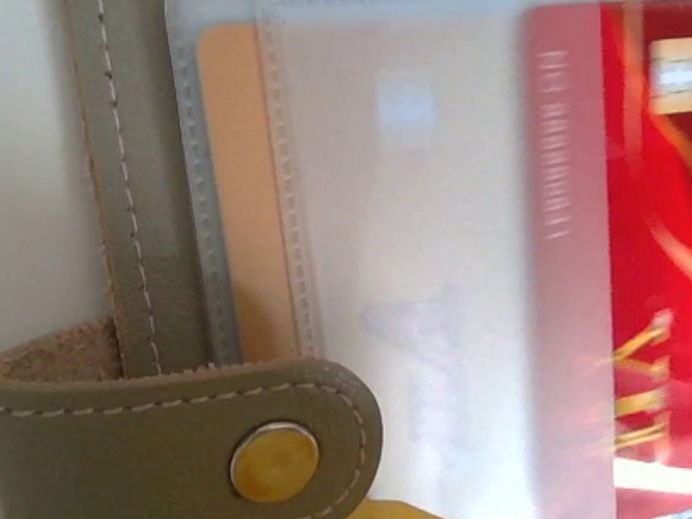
* **true distance the point at x=14, y=77 to the round metal snap near x=275, y=463:** 5 cm
* **measured depth of the point at x=14, y=77:** 7 cm
* **the round metal snap near x=275, y=463 z-depth:** 7 cm
* **depth reading for the point at x=467, y=226:** 9 cm
* **the point at x=80, y=362 z distance from camera:** 8 cm
* **camera range to the point at x=336, y=277:** 8 cm
* **front-most of the point at x=267, y=263, the point at x=630, y=326:** the point at x=267, y=263
